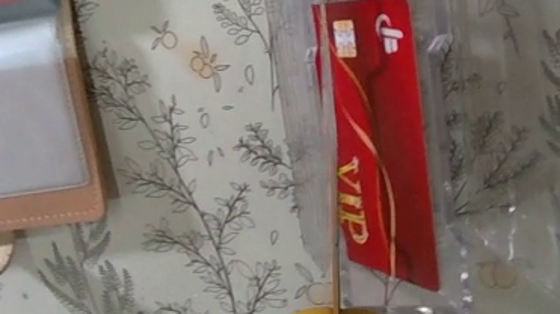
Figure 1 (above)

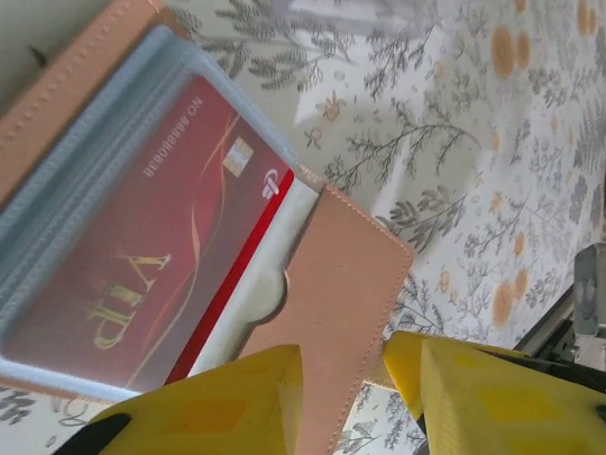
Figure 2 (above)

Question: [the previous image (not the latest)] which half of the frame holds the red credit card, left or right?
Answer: right

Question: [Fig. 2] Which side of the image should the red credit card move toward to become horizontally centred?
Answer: right

